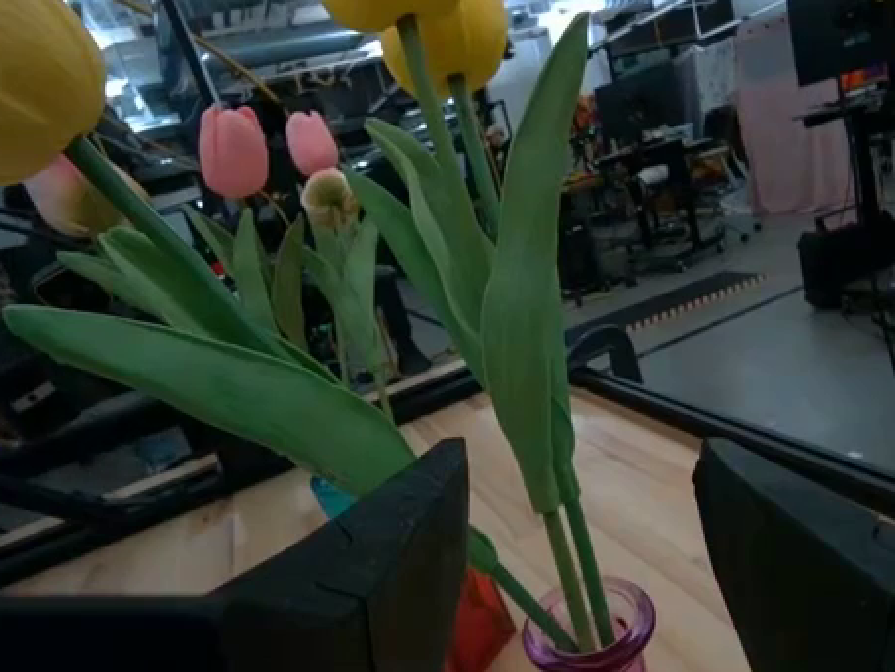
depth to the red vase seen at <481, 625>: 35.5 centimeters
the pink bud seen at <232, 147> size along longest axis: 4.7 centimeters
camera-to-yellow tulip seen at <465, 34> distance: 16.2 centimeters
